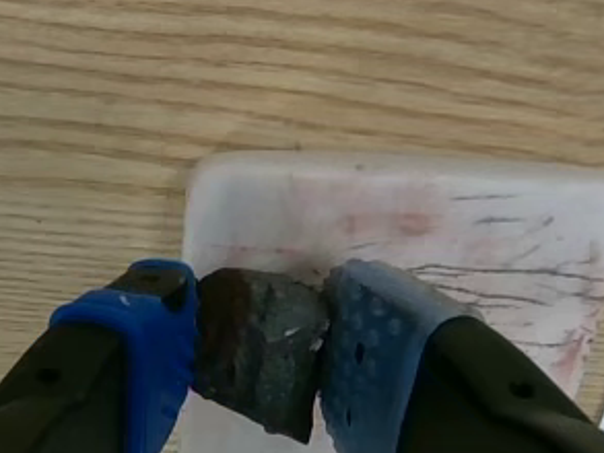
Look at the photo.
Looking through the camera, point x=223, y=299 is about 136 millimeters away.
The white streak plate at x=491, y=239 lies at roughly 121 millimeters from the camera.
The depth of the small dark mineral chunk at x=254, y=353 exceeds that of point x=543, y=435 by 40 millimeters.
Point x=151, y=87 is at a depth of 119 millimeters.
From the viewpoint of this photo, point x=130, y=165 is 124 millimeters away.
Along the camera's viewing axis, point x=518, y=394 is 111 millimeters out.
